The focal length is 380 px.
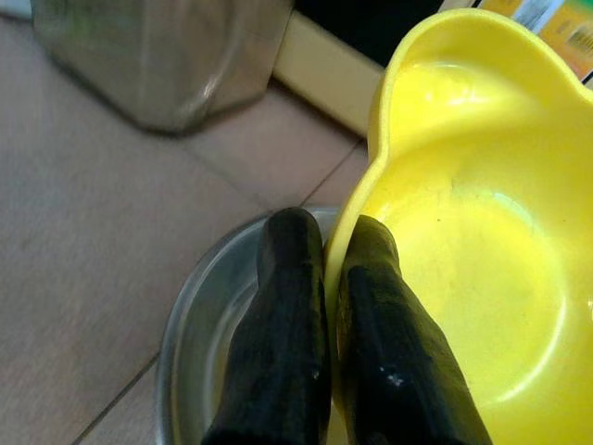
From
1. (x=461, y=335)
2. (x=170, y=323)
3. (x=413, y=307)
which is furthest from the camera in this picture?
(x=170, y=323)

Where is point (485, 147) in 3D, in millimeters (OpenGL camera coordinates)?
(65, 26, -129)

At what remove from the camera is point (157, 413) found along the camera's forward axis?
0.136 meters

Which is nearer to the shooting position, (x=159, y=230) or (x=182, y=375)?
(x=182, y=375)

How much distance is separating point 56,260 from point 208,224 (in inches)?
2.71

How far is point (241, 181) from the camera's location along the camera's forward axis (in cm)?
22.3

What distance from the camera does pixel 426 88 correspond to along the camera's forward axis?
0.119 m

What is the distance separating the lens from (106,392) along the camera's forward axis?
135mm

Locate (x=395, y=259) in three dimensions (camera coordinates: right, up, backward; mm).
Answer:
(21, -8, -80)

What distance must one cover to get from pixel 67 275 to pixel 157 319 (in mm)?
42

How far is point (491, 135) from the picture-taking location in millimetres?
126

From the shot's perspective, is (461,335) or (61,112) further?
(61,112)

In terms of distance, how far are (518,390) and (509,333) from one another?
0.065 feet

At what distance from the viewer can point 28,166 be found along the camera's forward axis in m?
0.180

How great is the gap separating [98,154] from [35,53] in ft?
0.298

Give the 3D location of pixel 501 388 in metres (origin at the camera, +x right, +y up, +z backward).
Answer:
(0.071, -0.059, -0.130)

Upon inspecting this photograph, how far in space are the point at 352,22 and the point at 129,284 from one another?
0.631 ft

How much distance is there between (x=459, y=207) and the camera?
0.135m

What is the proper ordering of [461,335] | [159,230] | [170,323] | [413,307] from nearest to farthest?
[413,307] → [461,335] → [170,323] → [159,230]

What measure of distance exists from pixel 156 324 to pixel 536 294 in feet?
0.490

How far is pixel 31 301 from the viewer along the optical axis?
0.145m

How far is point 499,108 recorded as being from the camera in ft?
0.397

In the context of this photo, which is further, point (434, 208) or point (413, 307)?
point (434, 208)
